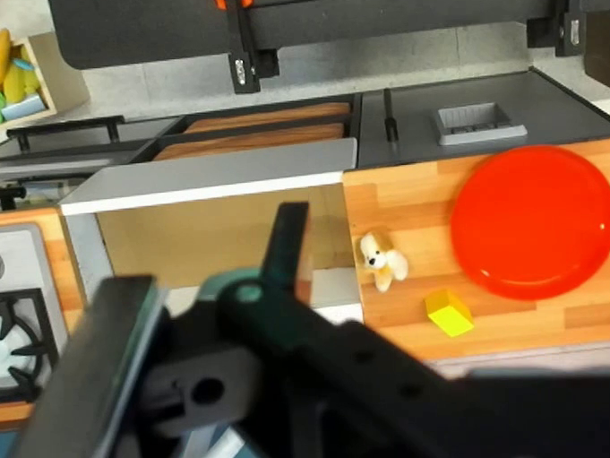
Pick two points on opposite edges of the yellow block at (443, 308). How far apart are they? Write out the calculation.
True size ≈ 5.7 cm
Endpoints: (430, 293), (465, 333)
Apparent size = √((465 − 430)² + (333 − 293)²) = 53 px
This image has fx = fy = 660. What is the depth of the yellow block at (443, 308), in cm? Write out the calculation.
Distance = focal length × true size ÷ apparent size = 660 × 5.7 ÷ 53 = 71.0 cm
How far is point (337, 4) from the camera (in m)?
0.584
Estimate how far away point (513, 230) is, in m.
0.718
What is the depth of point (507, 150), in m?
0.714
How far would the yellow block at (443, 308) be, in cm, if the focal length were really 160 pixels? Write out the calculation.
Distance = focal length × true size ÷ apparent size = 160 × 5.7 ÷ 53 = 17.2 cm
